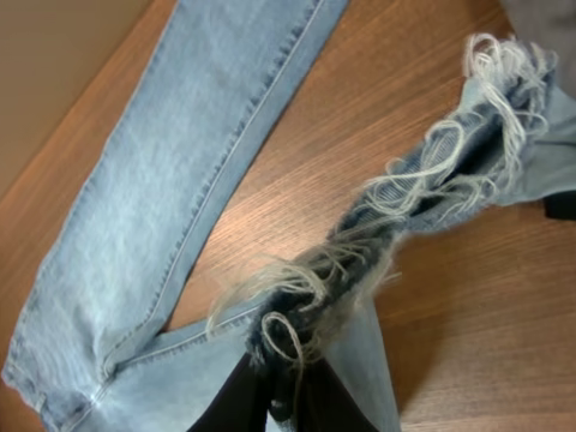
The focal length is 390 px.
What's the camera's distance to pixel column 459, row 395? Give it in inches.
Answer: roughly 11.7 in
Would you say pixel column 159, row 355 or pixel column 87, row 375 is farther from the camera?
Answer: pixel column 87, row 375
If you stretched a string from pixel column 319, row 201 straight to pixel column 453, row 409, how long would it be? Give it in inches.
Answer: roughly 7.6 in
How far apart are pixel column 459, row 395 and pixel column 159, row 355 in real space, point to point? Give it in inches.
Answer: roughly 13.1 in
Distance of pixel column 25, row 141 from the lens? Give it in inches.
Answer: roughly 20.4 in
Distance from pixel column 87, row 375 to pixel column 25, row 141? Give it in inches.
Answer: roughly 13.5 in
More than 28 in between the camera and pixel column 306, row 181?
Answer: nope
